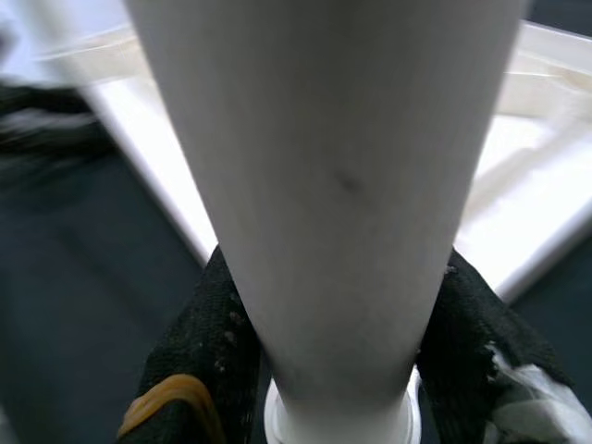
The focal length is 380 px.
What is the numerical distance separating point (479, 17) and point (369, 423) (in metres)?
0.08

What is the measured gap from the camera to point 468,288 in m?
0.07

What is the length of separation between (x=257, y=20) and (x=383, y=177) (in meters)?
0.03

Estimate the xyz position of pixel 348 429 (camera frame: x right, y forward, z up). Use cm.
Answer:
(1.1, 7.9, -4.6)

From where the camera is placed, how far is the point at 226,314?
62mm

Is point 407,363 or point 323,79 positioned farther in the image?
point 407,363

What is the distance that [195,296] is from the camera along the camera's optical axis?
6.8 cm

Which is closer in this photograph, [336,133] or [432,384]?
[336,133]

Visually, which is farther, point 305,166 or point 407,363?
point 407,363

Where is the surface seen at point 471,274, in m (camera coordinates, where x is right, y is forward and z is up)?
(0.032, 0.069, -0.011)

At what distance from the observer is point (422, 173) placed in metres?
0.05

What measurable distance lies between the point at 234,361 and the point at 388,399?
35mm

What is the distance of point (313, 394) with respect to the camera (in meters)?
0.07

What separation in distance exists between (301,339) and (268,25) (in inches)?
1.76

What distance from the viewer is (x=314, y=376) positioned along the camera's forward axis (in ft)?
0.22

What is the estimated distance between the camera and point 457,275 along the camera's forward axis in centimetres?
6.8

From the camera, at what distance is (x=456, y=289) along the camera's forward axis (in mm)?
65

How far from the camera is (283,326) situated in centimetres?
5.9

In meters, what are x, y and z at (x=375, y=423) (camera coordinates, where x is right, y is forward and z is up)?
(0.017, 0.079, -0.044)

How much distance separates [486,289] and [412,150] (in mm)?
32
